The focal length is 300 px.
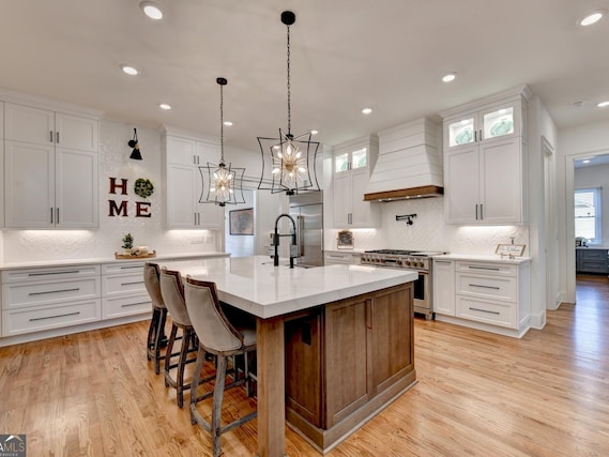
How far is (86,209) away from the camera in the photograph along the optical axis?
13.1 feet

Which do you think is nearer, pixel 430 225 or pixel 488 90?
pixel 488 90

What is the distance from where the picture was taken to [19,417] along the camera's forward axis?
2.06 meters

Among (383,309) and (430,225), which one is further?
(430,225)

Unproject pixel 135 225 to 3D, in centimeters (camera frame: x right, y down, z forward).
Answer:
(-260, -5, 463)

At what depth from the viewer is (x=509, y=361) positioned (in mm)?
2920

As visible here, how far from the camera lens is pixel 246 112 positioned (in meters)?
4.15

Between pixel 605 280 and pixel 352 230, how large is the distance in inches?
235

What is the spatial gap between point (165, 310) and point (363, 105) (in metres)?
3.36

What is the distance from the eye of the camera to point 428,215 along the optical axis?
4802 mm

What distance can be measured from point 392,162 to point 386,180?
307mm

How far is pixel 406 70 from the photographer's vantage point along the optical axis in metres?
3.12

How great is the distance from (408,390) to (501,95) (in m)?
3.50

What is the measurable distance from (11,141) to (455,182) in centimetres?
552

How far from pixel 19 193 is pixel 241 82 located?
2934 mm

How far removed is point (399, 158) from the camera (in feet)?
15.4

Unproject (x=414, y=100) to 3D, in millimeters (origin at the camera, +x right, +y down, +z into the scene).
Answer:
(1392, -1623, 3850)

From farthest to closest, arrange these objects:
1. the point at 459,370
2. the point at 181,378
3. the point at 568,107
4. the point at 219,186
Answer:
1. the point at 568,107
2. the point at 219,186
3. the point at 459,370
4. the point at 181,378

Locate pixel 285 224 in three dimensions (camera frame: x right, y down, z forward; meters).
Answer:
(-0.44, -0.10, 6.96)

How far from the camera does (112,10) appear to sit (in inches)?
87.2

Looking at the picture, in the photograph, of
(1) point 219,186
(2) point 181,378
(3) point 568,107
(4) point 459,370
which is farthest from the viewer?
(3) point 568,107

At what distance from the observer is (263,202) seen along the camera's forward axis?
6946 mm

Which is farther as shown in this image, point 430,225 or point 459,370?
point 430,225
